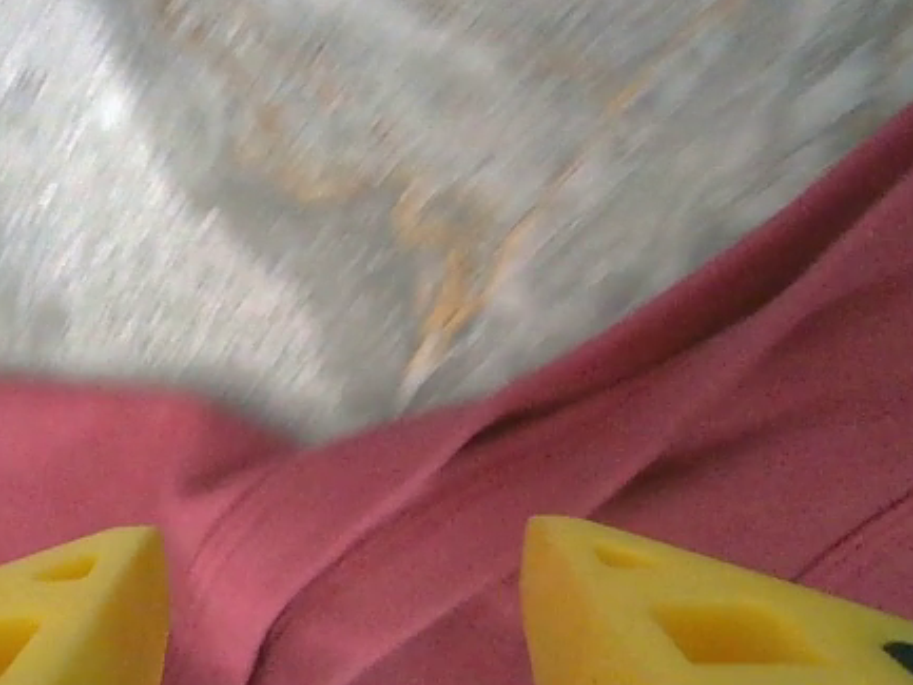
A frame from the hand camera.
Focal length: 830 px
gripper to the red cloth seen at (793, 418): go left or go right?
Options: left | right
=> right
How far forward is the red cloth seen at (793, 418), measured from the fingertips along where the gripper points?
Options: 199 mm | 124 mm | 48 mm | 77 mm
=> 48 mm
